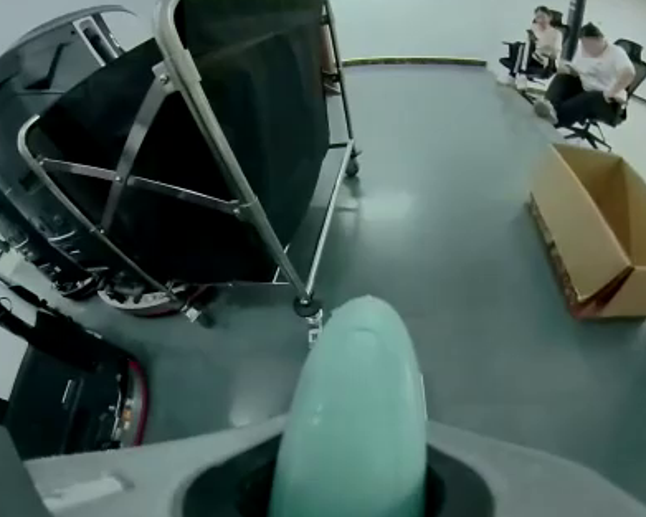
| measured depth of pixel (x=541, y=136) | 128 centimetres |
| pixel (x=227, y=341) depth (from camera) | 82 centimetres |
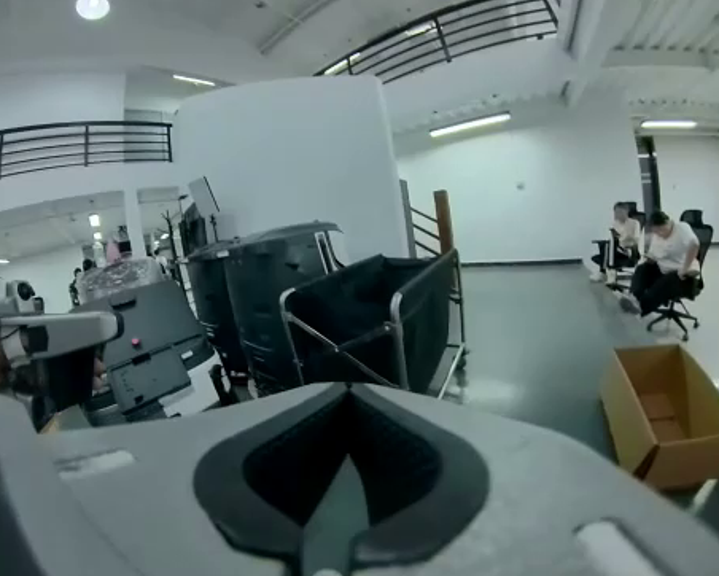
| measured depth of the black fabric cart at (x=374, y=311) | 74 centimetres |
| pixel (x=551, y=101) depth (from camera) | 238 centimetres |
